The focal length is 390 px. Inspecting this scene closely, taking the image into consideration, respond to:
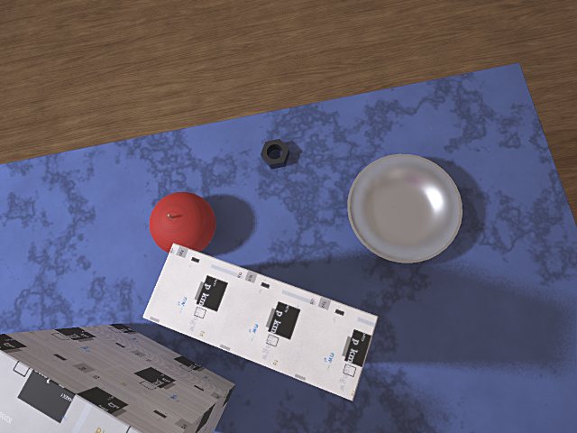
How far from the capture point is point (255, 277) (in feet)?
0.930

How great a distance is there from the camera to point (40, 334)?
33.2cm

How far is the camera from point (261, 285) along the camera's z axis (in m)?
0.282

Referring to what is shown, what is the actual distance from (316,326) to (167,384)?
172 millimetres

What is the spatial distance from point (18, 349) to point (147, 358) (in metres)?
0.131

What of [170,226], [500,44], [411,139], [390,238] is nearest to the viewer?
[170,226]

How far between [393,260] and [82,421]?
0.322m

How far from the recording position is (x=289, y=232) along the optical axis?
0.484 meters

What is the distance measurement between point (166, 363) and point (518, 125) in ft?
1.661

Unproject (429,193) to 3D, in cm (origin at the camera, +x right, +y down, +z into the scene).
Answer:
(17.2, -2.8, 47.1)

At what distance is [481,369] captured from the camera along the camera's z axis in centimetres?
43.1

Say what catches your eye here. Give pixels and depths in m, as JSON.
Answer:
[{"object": "bowl", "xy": [405, 208], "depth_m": 0.474}, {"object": "nut", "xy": [275, 146], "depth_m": 0.501}, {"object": "box", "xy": [263, 320], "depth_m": 0.276}]

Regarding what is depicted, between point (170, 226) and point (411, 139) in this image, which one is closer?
point (170, 226)

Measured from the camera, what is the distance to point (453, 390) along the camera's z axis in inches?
16.86

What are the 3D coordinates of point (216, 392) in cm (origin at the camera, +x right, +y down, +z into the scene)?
(-7.3, 17.9, 39.2)

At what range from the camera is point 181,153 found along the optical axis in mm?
521

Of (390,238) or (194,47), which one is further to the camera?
(194,47)

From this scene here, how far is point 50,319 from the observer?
1.593 ft
